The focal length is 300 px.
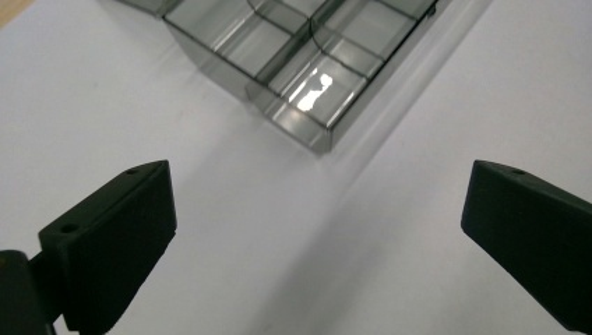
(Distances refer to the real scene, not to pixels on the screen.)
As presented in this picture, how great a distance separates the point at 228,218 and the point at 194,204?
0.023 metres

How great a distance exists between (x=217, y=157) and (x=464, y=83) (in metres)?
0.163

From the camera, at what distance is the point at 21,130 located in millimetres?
211

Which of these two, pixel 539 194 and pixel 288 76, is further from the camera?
pixel 288 76

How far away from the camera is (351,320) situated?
0.158 meters

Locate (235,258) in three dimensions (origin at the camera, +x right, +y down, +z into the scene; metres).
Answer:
(-0.035, 0.052, 0.173)

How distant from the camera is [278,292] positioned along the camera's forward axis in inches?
6.51

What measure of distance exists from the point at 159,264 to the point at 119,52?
0.528 feet

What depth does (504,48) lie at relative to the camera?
195 mm

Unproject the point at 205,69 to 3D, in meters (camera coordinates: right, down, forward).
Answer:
(-0.062, -0.068, 0.207)

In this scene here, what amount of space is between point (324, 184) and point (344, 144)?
0.028 meters

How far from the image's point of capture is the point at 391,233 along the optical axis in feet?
0.555

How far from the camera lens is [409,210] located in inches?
6.78

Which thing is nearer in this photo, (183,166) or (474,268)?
(474,268)

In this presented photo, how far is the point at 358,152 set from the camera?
0.185m

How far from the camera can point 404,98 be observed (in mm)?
192

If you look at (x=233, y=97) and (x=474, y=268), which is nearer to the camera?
(x=474, y=268)

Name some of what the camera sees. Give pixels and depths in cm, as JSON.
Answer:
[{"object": "box", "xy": [307, 77], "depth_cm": 20.2}]
